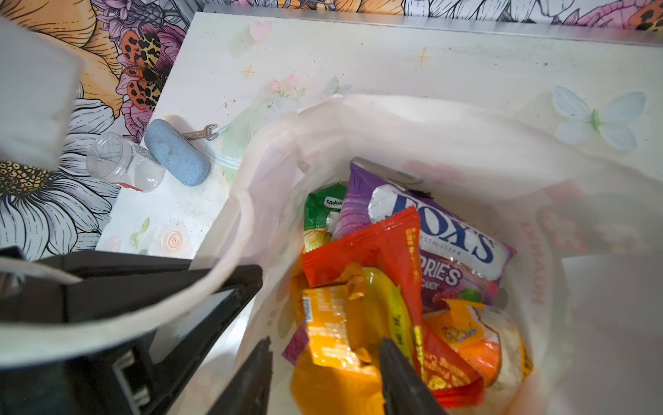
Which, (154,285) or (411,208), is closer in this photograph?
(154,285)

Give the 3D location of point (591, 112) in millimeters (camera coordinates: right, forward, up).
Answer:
(365, 320, 139)

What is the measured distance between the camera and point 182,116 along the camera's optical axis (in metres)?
0.488

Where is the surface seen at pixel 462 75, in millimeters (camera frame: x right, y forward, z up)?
(219, 369, 214)

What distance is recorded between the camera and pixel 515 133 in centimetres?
9.8

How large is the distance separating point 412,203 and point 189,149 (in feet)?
1.403

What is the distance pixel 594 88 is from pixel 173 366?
0.548 meters

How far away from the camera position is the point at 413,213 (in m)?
0.130

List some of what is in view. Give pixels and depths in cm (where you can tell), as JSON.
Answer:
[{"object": "purple packet", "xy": [434, 230], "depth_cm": 14.7}, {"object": "small metal wrench", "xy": [201, 132], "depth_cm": 46.6}, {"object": "blue-grey case", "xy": [175, 153], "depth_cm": 42.6}, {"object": "clear plastic cup", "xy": [121, 165]}]

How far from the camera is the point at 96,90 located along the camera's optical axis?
0.452 metres

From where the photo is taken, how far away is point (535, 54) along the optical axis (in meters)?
0.350

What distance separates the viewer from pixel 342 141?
14.5cm

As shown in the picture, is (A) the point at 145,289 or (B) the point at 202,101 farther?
(B) the point at 202,101

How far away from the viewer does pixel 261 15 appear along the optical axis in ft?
1.648

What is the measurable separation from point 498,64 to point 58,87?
491 mm

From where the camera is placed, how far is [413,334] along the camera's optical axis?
113 mm
